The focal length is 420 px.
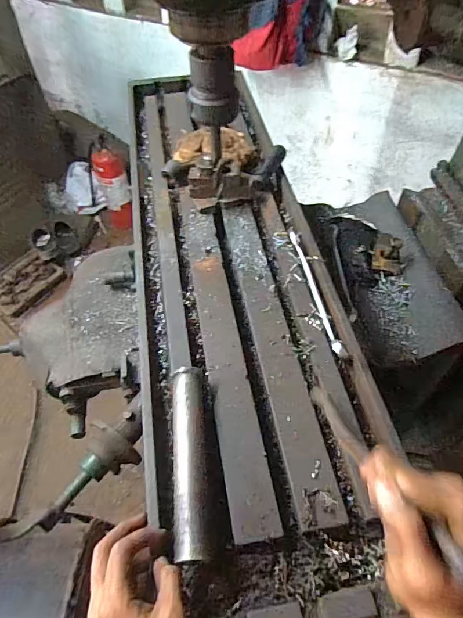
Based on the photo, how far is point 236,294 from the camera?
1.898 ft

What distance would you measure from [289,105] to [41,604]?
172.9cm

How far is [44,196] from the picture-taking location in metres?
2.135

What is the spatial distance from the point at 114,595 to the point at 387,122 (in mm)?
1675

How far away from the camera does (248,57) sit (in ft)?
4.782

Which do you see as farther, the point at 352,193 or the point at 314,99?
the point at 352,193

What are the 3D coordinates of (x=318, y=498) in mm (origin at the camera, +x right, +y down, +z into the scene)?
(84, 184, 411)

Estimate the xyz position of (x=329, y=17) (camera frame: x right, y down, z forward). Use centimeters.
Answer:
(32.8, -97.5, 142.0)

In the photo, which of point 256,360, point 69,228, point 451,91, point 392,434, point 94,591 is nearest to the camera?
point 94,591

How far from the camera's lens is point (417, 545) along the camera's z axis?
0.261 meters

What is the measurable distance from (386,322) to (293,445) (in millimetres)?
378

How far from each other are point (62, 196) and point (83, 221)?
207mm

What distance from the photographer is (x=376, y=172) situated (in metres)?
1.713

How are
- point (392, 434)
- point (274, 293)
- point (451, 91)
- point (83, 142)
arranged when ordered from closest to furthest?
point (392, 434), point (274, 293), point (451, 91), point (83, 142)

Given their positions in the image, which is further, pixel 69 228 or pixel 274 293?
pixel 69 228

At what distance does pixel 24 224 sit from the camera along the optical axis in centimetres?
198.0

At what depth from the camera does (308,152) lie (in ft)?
5.913

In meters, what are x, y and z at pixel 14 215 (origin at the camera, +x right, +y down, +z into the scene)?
(-0.989, -0.426, 1.928)

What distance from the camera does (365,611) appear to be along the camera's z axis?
365 millimetres

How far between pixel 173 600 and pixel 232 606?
0.235 feet

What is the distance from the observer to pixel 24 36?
203.2cm

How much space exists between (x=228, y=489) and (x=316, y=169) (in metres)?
1.656

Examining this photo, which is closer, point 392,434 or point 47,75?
point 392,434
